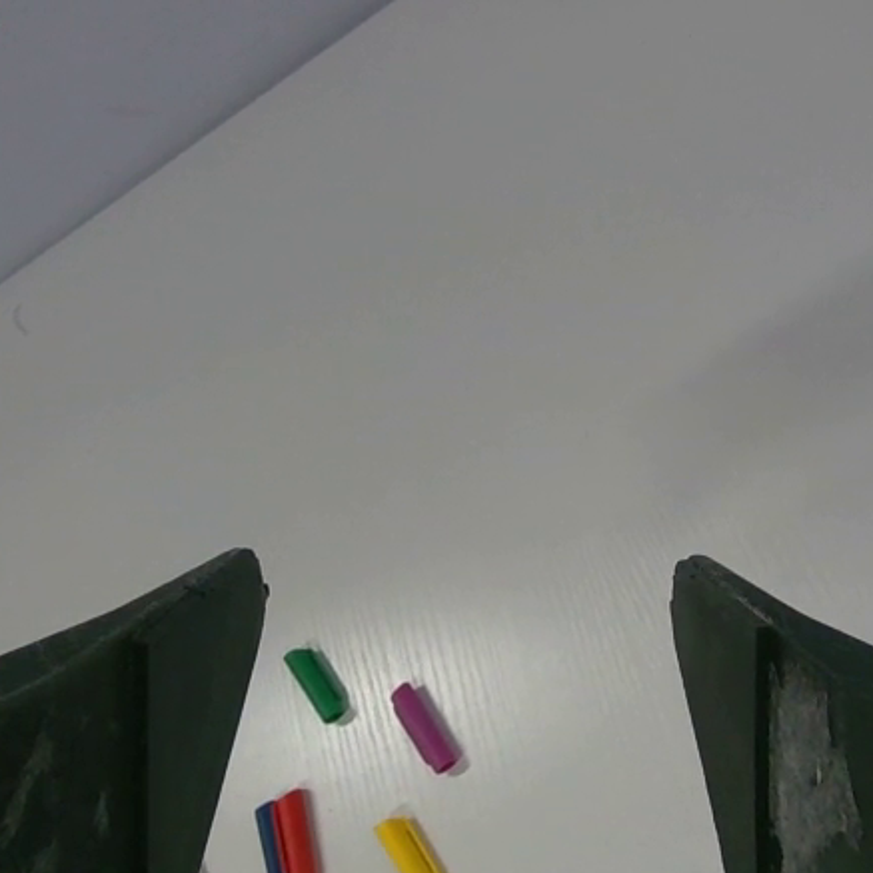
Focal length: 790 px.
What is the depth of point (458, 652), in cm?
35.8
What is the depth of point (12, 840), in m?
0.074
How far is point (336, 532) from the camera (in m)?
0.410
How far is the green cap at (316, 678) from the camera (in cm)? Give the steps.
Real span ≈ 3.9 cm
Endpoints: (298, 650), (340, 716)
Span in pixels = √((340 − 298)² + (716 − 650)²) = 78 px
Distance = focal length × real span ÷ span in pixels = 790 × 3.9 ÷ 78 = 39.5 cm
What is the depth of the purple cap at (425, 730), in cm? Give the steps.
Real span ≈ 4.3 cm
Endpoints: (399, 685), (449, 770)
Span in pixels = √((449 − 399)² + (770 − 685)²) = 99 px
Distance = focal length × real span ÷ span in pixels = 790 × 4.3 ÷ 99 = 34.3 cm
